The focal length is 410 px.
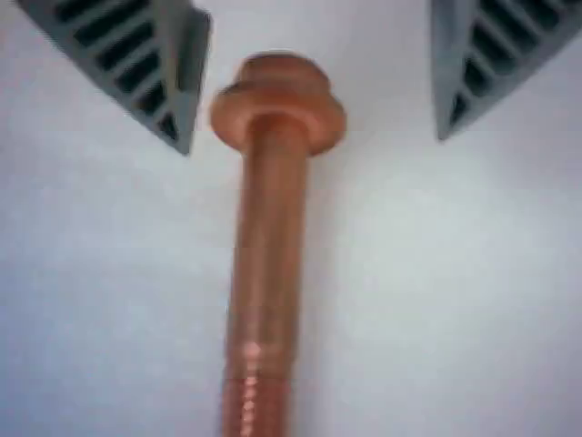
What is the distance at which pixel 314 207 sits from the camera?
0.602 ft

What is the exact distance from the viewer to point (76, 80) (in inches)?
6.52

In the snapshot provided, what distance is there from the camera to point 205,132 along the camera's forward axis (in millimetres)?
172

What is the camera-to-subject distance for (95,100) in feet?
0.553

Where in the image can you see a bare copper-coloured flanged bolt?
(269,247)

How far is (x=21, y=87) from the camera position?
0.551ft

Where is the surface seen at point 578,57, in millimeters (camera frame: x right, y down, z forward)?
(108, -60, 153)

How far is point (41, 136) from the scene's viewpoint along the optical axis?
6.94 inches

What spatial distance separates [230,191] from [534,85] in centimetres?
12.9

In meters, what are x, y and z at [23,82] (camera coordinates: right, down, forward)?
(-0.109, -0.055, 0.167)

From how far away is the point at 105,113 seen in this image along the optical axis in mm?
171

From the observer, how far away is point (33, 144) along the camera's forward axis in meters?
0.178
